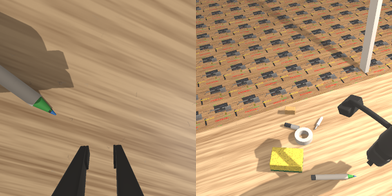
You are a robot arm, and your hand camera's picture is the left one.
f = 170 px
- Fingertips: closer than 5 cm to the marker at 16,86? Answer yes or no.
- no
